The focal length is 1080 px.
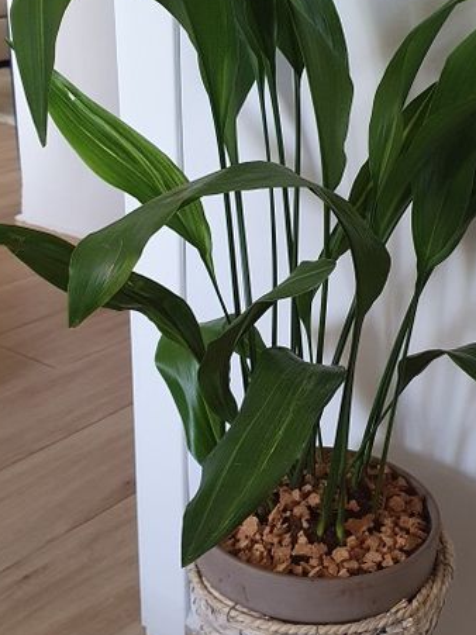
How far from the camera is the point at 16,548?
180 centimetres

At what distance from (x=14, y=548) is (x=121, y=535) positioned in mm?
172

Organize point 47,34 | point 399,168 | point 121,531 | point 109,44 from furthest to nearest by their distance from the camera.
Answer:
point 109,44, point 121,531, point 399,168, point 47,34

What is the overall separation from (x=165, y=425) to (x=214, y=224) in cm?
30

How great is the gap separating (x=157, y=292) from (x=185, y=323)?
1.7 inches

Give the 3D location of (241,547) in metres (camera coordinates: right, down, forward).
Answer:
(0.00, 0.22, 1.03)

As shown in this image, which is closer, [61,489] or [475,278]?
[475,278]

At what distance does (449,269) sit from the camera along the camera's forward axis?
1105 mm

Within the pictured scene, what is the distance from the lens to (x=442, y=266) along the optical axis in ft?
3.63

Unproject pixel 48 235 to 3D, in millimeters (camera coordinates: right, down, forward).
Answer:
(-164, -72, 950)

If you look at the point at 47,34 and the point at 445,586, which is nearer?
the point at 47,34

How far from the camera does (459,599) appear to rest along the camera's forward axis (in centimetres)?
123

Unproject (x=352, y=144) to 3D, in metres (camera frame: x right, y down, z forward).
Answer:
(0.12, -0.18, 1.12)

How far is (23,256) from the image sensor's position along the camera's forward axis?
36.3 inches

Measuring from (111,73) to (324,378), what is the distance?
80.4 inches

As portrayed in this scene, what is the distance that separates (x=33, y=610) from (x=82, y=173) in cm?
153

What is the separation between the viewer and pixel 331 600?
3.17 feet

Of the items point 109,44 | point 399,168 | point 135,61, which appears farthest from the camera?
point 109,44

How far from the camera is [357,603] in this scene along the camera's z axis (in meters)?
0.97

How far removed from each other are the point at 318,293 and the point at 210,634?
390 millimetres

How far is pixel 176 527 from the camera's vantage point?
4.86 feet

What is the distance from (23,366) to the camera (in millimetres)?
2397

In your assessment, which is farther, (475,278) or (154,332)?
(154,332)
